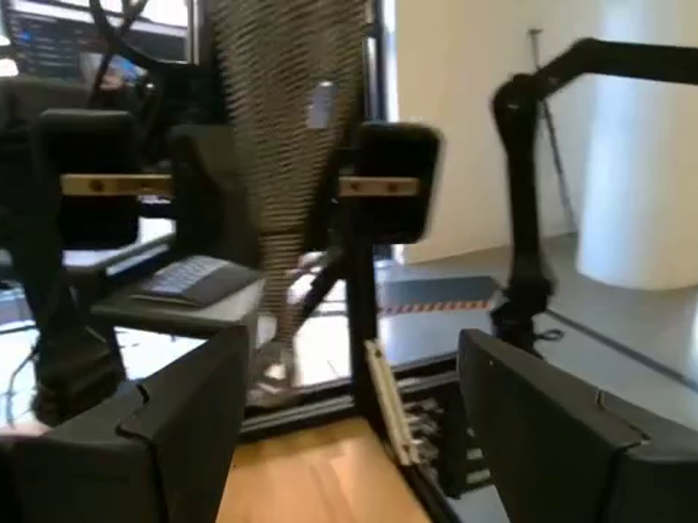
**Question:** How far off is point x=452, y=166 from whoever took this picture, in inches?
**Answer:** Around 136.7 in.

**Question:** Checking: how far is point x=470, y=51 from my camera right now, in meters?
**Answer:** Around 3.244 m.

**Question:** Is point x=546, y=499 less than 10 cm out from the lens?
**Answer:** Yes.

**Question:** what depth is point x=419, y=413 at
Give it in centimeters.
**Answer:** Around 68.9 cm.

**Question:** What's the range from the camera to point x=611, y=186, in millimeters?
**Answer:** Around 3007 mm.

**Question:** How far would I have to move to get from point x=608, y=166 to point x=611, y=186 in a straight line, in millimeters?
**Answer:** Around 125 mm.

